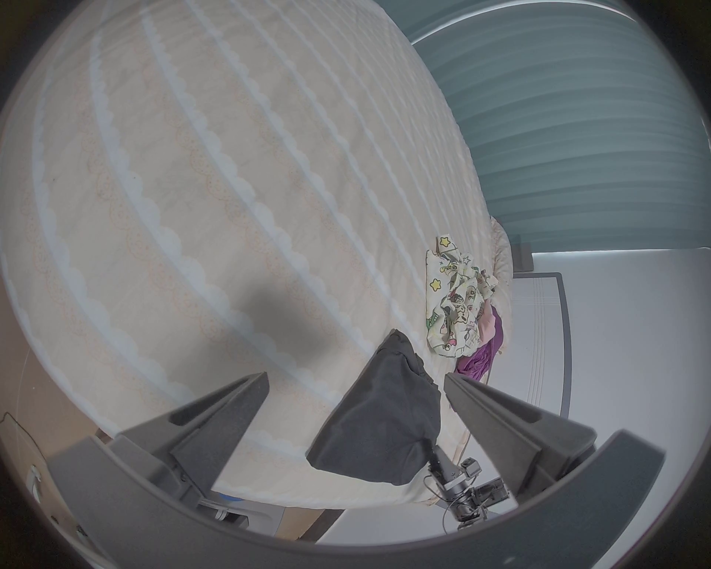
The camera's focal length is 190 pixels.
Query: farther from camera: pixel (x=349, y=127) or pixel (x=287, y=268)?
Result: Pixel (x=349, y=127).
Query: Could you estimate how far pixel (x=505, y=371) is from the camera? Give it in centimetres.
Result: 77.3 centimetres.
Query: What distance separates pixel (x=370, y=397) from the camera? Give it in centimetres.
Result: 21.3 centimetres.
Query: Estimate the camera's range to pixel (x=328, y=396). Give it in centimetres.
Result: 19.9 centimetres.
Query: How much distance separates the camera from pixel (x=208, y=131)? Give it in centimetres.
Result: 11.4 centimetres.
